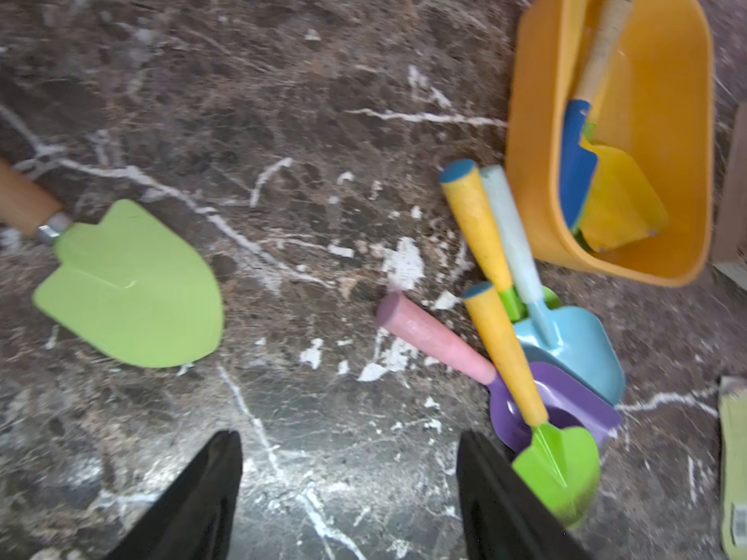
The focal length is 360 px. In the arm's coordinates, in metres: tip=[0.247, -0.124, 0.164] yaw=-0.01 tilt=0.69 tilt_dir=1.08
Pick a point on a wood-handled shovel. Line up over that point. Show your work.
Wood-handled shovel: at (127, 286)
Going straight down, the gripper lands at: (264, 356)
Gap right in the picture ≈ -0.080 m
Gap up in the picture ≈ 0.042 m
Picture right, in the arm's axes = (cos(yaw), sin(yaw)) = (cos(-0.01), sin(-0.01)) = (1.000, -0.010)
Picture up, in the arm's axes = (-sin(yaw), cos(yaw)) = (0.010, 1.000)
Move = gap right · picture right + gap up · picture up = -0.080 · (1.000, -0.010) + 0.042 · (0.010, 1.000) = (-0.080, 0.043) m
New position = tip + move = (0.247, -0.124) + (-0.080, 0.043) = (0.167, -0.081) m
Distance to move = √((-0.080)² + 0.043²) = 0.091 m
Already lined up (within 0.02 m)? 0.091 ≥ 0.02, so no
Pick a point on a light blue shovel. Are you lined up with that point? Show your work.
Light blue shovel: at (572, 344)
Going straight down, the gripper lands at: (264, 356)
Gap right in the picture ≈ 0.230 m
Gap up in the picture ≈ 0.001 m
Picture right, in the arm's axes = (cos(yaw), sin(yaw)) = (cos(-0.01), sin(-0.01)) = (1.000, -0.010)
Picture up, in the arm's axes = (-sin(yaw), cos(yaw)) = (0.010, 1.000)
Move = gap right · picture right + gap up · picture up = 0.230 · (1.000, -0.010) + 0.001 · (0.010, 1.000) = (0.230, -0.001) m
New position = tip + move = (0.247, -0.124) + (0.230, -0.001) = (0.477, -0.125) m
Distance to move = √(0.230² + (-0.001)²) = 0.230 m
Lined up (within 0.02 m)? 0.230 ≥ 0.02, so no
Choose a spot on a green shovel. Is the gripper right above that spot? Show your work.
Green shovel: at (553, 461)
Going straight down, the gripper lands at: (264, 356)
Gap right in the picture ≈ 0.207 m
Gap up in the picture ≈ -0.077 m
Picture right, in the arm's axes = (cos(yaw), sin(yaw)) = (cos(-0.01), sin(-0.01)) = (1.000, -0.010)
Picture up, in the arm's axes = (-sin(yaw), cos(yaw)) = (0.010, 1.000)
Move = gap right · picture right + gap up · picture up = 0.207 · (1.000, -0.010) + (-0.077) · (0.010, 1.000) = (0.206, -0.079) m
New position = tip + move = (0.247, -0.124) + (0.206, -0.079) = (0.453, -0.203) m
Distance to move = √(0.206² + (-0.079)²) = 0.221 m
Lined up (within 0.02 m)? 0.221 ≥ 0.02, so no
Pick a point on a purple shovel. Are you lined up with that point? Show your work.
Purple shovel: at (567, 399)
Going straight down, the gripper lands at: (264, 356)
Gap right in the picture ≈ 0.228 m
Gap up in the picture ≈ -0.039 m
Picture right, in the arm's axes = (cos(yaw), sin(yaw)) = (cos(-0.01), sin(-0.01)) = (1.000, -0.010)
Picture up, in the arm's axes = (-sin(yaw), cos(yaw)) = (0.010, 1.000)
Move = gap right · picture right + gap up · picture up = 0.228 · (1.000, -0.010) + (-0.039) · (0.010, 1.000) = (0.228, -0.041) m
New position = tip + move = (0.247, -0.124) + (0.228, -0.041) = (0.475, -0.165) m
Distance to move = √(0.228² + (-0.041)²) = 0.232 m
Lined up (within 0.02 m)? 0.232 ≥ 0.02, so no
